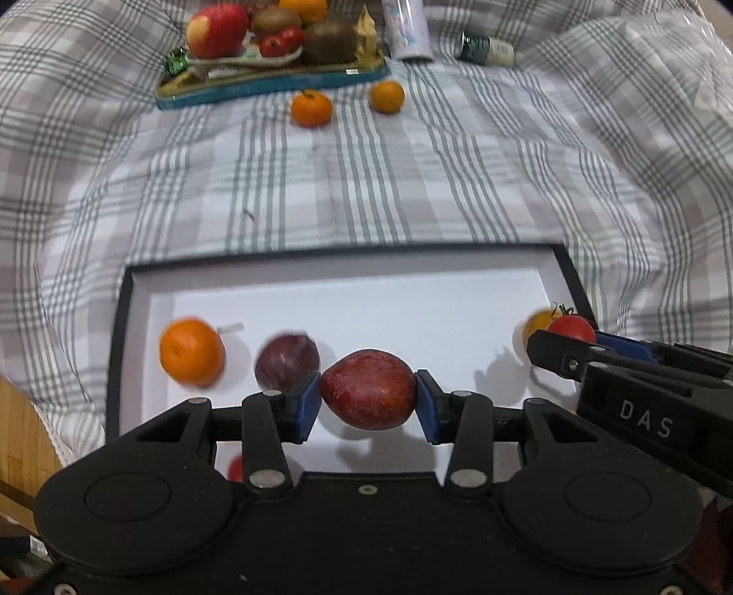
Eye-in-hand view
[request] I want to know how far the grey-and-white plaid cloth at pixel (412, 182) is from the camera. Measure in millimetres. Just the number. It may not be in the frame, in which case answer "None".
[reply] 300
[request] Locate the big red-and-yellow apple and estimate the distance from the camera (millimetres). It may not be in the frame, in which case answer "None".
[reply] (215, 30), 262 millimetres
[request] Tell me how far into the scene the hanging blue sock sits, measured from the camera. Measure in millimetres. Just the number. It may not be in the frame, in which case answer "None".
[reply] None
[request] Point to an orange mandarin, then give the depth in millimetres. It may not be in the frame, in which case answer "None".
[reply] (192, 352), 179 millimetres
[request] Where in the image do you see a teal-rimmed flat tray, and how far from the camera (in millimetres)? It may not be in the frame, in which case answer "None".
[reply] (274, 84), 343 millimetres
